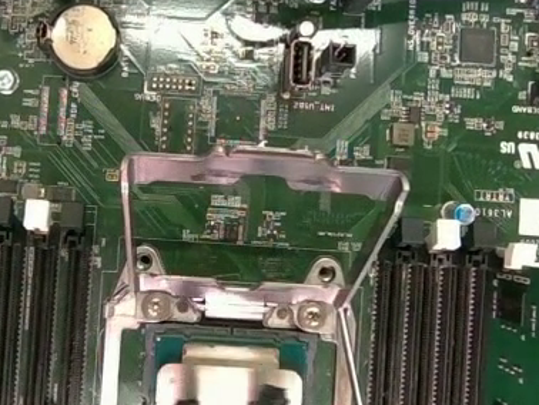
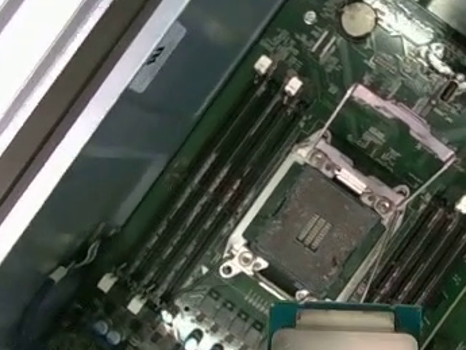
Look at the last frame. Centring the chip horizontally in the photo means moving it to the left.
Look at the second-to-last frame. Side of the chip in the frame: right.
